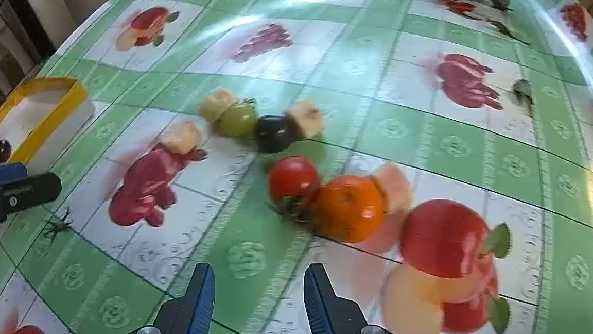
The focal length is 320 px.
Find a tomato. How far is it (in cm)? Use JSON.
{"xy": [292, 177], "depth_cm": 17.2}
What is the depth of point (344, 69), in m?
0.264
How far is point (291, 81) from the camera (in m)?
0.267
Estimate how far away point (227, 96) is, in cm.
23.3
